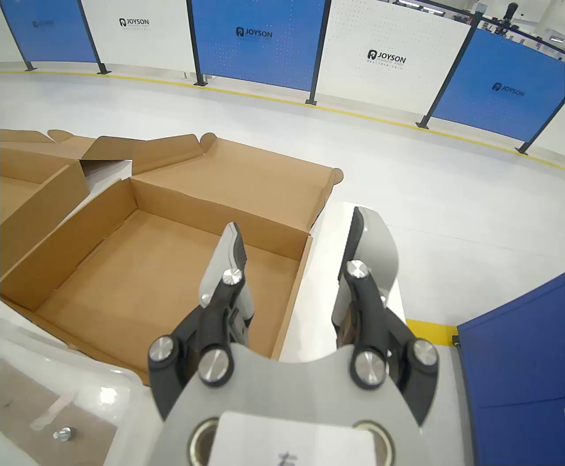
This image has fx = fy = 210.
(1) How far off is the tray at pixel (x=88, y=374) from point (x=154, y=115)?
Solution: 2.52 m
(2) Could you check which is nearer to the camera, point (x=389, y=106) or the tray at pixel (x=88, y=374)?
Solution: the tray at pixel (x=88, y=374)
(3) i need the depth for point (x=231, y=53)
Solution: 2.43 m
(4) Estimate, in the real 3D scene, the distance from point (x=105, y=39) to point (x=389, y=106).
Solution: 3.77 m
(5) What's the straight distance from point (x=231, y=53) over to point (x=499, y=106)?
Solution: 3.26 m
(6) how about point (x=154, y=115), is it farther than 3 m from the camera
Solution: no
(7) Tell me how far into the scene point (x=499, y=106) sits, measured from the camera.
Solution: 2.38 m
